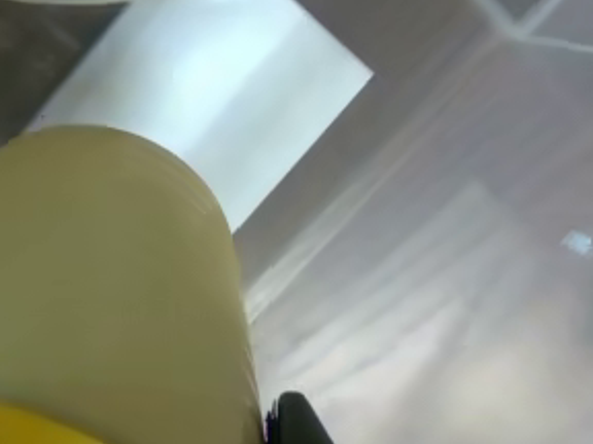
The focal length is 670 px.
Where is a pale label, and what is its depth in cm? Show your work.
Location: (208, 79)
Endpoints: (113, 22), (285, 173)
Size in the image = √((285 − 113)² + (173 − 22)²) = 229 px
True size ≈ 7.2 cm
Depth = focal length × true size / size in the image = 670 × 7.2 / 229 = 21.1 cm
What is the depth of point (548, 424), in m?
0.248
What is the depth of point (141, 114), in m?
0.210
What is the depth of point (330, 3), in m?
0.211
